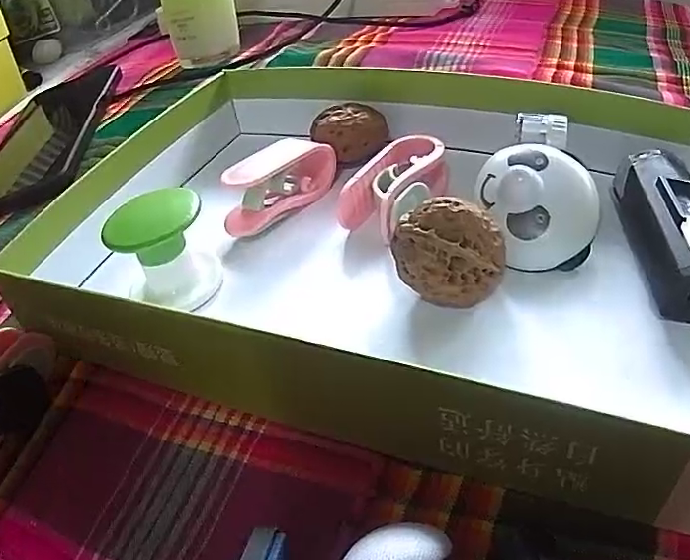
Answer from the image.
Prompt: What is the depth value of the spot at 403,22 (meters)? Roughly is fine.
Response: 0.39 meters

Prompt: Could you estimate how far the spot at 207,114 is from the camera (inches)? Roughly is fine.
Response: 10 inches

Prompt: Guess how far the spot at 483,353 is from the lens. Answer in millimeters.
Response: 159 millimeters

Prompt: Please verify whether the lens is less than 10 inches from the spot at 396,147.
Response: yes

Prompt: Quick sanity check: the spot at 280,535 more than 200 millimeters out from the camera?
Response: no

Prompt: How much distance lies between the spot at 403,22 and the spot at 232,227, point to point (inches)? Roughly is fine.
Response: 10 inches

